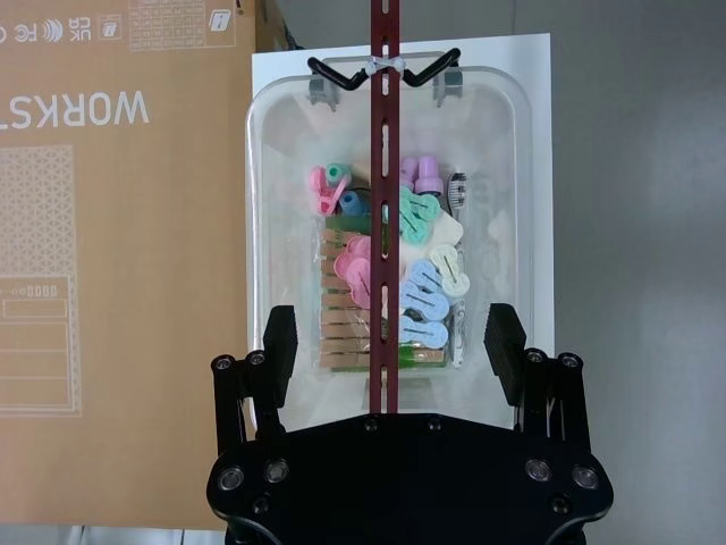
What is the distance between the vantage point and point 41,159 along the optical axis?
20.57 inches

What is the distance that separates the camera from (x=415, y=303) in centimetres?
40.8

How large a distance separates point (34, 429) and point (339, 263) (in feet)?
1.451

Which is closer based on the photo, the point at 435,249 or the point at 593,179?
the point at 435,249

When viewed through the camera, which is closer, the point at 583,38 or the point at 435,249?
the point at 435,249

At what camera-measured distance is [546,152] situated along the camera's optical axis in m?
0.435

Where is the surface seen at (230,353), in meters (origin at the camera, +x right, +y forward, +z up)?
(-0.150, 0.514, -0.093)

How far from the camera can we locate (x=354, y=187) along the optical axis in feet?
1.444

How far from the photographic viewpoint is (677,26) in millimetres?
875

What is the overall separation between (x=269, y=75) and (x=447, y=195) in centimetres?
22.3

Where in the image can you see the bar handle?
[381, 169]

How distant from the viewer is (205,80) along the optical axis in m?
0.504

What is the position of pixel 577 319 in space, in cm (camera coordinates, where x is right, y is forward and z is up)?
(47.3, 96.4, -10.2)

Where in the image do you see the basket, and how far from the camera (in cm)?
(490, 227), 44.0 cm

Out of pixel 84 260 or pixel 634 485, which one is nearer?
pixel 84 260

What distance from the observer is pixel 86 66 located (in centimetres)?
51.4

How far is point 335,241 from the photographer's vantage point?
42.7 cm

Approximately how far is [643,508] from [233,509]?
1.222m
